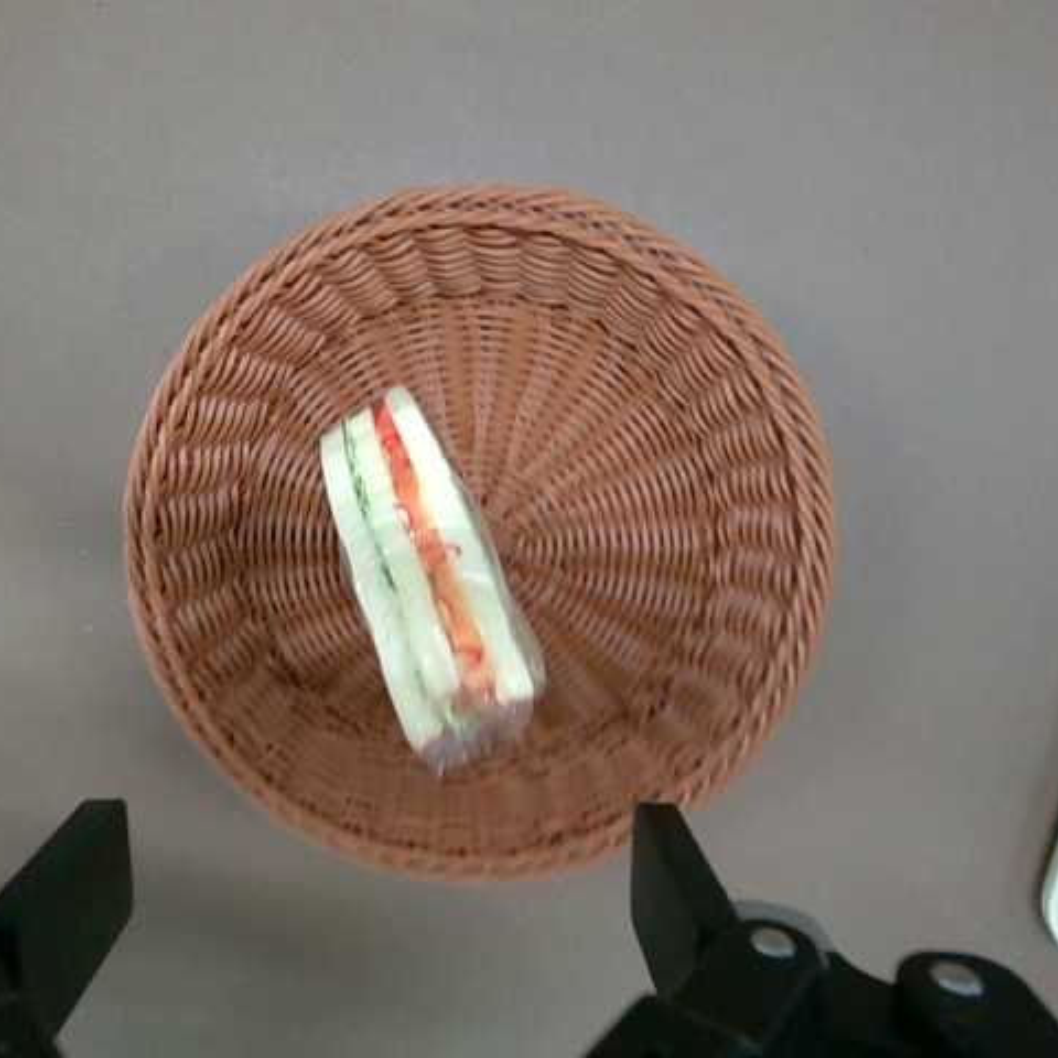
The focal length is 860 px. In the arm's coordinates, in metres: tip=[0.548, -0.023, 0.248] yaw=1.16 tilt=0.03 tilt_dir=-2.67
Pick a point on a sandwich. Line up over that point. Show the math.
Sandwich: pixel (426, 583)
Spot straight below the gripper: (421, 633)
Gap right in the image ~ 0.001 m
Gap up in the image ~ 0.015 m
Image right, in the arm's axes = (cos(yaw), sin(yaw)) = (cos(1.16), sin(1.16)) = (0.399, 0.917)
Image up, in the arm's axes = (-sin(yaw), cos(yaw)) = (-0.917, 0.399)
Move = gap right * image right + gap up * image up = 0.001 * (0.399, 0.917) + 0.015 * (-0.917, 0.399) = (-0.013, 0.007) m
New position = tip + move = (0.548, -0.023) + (-0.013, 0.007) = (0.535, -0.016) m
Distance to move = sqrt((-0.013)**2 + 0.007**2) = 0.015 m
Lined up to begin with (within 0.02 m)? 0.015 < 0.02, so yes
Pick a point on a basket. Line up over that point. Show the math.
Basket: pixel (666, 441)
Spot straight below the gripper: (421, 633)
Gap right in the image ~ 0.106 m
Gap up in the image ~ 0.062 m
Image right, in the arm's axes = (cos(yaw), sin(yaw)) = (cos(1.16), sin(1.16)) = (0.399, 0.917)
Image up, in the arm's axes = (-sin(yaw), cos(yaw)) = (-0.917, 0.399)
Move = gap right * image right + gap up * image up = 0.106 * (0.399, 0.917) + 0.062 * (-0.917, 0.399) = (-0.015, 0.122) m
New position = tip + move = (0.548, -0.023) + (-0.015, 0.122) = (0.533, 0.099) m
Distance to move = sqrt((-0.015)**2 + 0.122**2) = 0.123 m
Lined up to begin with (within 0.02 m)? 0.123 >= 0.02, so no
